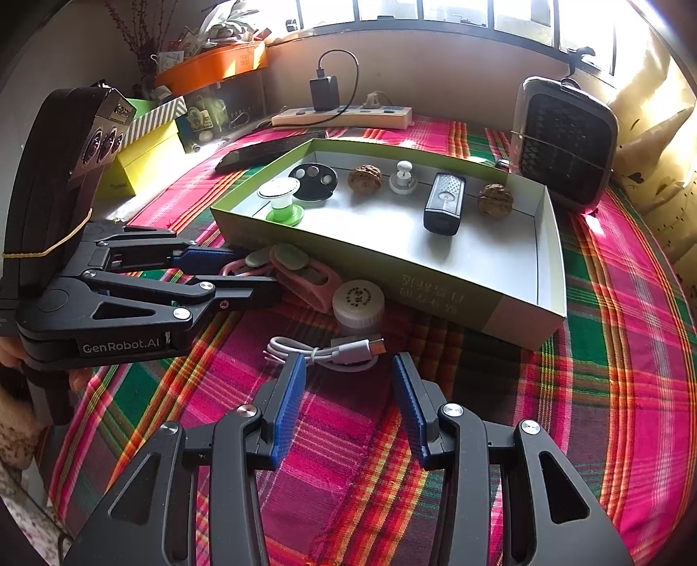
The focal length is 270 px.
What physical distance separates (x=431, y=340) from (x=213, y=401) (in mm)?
124

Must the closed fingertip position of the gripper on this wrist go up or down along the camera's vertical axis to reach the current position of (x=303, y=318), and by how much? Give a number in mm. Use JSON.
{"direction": "up", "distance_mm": 21}

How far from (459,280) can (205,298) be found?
0.116 meters

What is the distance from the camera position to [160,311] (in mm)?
86

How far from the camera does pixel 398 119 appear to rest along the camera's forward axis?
355 mm

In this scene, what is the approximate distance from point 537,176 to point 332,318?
249 millimetres

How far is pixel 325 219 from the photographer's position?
212mm

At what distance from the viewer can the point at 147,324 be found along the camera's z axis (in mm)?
75

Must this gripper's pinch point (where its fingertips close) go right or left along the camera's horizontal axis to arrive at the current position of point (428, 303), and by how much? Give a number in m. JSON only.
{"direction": "right", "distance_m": 0.043}

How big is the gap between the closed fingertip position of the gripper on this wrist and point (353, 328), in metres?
0.019

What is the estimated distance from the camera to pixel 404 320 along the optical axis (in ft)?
0.485

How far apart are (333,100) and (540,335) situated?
18.96 inches

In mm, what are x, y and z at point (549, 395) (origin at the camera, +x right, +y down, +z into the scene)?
(110, 56, 107)

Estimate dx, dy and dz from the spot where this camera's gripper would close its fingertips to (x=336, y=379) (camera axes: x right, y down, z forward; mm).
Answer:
(-6, 7, 1)

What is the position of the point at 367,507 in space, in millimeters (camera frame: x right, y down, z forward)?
(9, 93, 88)

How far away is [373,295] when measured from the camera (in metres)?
0.138

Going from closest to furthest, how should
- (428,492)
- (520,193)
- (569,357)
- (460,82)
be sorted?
(428,492) → (569,357) → (520,193) → (460,82)

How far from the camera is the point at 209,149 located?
43.4 centimetres

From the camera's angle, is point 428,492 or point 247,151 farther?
point 247,151

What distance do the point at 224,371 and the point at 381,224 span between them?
15.2cm

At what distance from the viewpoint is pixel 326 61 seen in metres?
0.435

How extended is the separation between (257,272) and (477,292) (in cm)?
12.4

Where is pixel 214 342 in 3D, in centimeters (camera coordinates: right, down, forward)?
(-8.2, 3.1, 14.9)

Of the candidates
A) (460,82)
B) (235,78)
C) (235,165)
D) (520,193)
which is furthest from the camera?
(235,78)

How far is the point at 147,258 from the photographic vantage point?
13.2 centimetres

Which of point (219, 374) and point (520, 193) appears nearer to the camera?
point (219, 374)

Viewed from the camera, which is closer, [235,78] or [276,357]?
[276,357]
